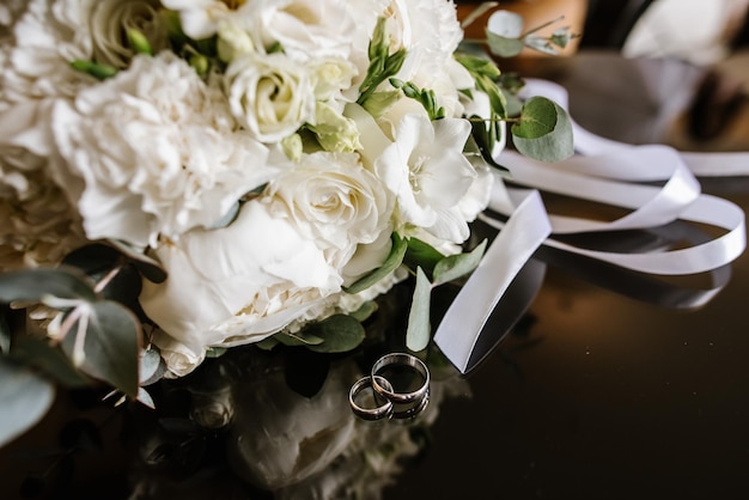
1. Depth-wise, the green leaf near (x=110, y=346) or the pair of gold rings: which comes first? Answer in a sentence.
The green leaf is closer.
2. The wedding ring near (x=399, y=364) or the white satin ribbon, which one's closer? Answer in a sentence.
The wedding ring is the nearer one.
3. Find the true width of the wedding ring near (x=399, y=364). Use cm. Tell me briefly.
Approximately 2.2 centimetres.
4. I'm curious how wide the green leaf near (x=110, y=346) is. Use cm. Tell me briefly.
Something like 2.6 centimetres.
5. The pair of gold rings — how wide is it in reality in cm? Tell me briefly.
roughly 2.9 centimetres
